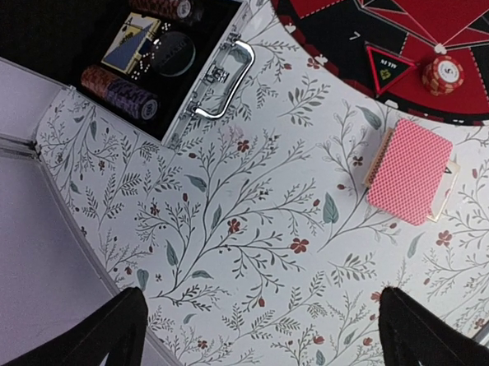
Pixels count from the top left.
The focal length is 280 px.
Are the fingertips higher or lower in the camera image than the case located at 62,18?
Lower
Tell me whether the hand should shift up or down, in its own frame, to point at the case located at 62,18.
up
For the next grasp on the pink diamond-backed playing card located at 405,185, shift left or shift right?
right
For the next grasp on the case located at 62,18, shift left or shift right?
left
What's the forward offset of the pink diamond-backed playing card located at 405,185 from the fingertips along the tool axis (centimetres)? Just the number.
14.7
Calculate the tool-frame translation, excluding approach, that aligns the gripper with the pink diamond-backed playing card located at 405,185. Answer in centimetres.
right 13.5; down 3.4
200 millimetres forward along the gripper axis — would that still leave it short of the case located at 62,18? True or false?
True
